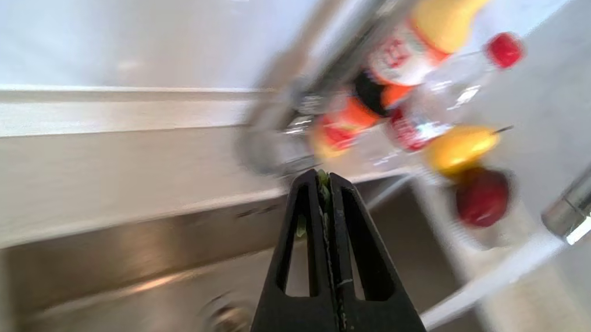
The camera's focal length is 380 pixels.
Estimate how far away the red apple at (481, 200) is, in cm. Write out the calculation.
True size ≈ 8.1 cm
Edge pixels: (477, 226), (486, 169)
Size in the image = √((486 - 477)² + (226 - 169)²) = 58 px
Depth = focal length · true size / size in the image = 380 · 8.1 / 58 = 53.1 cm
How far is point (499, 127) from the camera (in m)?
0.57
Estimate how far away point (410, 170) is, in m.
0.55
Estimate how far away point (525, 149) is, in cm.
54.9
